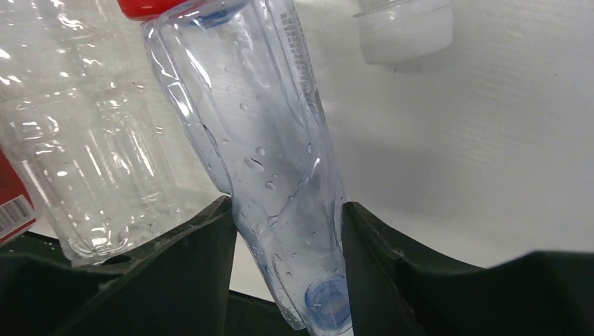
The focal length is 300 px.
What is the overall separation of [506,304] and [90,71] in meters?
0.171

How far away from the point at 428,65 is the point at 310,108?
67 mm

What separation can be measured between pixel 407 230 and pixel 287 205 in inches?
3.77

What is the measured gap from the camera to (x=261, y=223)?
0.128 meters

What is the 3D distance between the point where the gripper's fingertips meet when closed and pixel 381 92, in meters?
0.073

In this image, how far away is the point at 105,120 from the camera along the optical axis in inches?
5.67

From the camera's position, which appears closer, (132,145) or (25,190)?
(132,145)

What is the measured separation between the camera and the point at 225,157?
0.119 m

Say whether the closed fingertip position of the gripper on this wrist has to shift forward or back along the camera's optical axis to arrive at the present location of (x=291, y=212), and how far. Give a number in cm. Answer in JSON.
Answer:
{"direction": "back", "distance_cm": 2.1}

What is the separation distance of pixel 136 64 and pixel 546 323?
0.624ft

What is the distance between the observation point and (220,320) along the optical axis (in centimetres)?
11.5

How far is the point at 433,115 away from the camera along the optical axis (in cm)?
15.3

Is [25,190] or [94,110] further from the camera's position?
[25,190]

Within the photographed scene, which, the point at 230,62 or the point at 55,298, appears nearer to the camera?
the point at 55,298

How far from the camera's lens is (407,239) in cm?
9.3

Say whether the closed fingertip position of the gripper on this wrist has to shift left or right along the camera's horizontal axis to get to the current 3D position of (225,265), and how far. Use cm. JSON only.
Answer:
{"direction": "left", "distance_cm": 2.5}

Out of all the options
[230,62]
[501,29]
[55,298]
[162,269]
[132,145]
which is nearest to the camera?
[55,298]

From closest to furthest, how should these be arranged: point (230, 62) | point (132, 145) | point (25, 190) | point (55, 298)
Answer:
1. point (55, 298)
2. point (230, 62)
3. point (132, 145)
4. point (25, 190)

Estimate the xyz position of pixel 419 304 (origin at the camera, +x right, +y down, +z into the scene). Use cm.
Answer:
(2.4, 2.6, 5.7)

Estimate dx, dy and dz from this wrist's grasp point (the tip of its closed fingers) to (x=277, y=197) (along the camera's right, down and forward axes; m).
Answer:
(-0.005, -0.005, -0.024)

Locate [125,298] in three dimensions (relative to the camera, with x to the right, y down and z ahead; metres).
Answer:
(-0.029, 0.023, 0.051)

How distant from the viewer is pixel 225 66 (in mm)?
109

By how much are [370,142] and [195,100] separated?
9.5cm

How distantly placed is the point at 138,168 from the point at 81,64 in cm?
5.5

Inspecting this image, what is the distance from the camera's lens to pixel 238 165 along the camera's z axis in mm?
120

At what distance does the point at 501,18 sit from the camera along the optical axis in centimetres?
13.1

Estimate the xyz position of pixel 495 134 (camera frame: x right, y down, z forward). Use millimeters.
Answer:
(102, -16, 152)
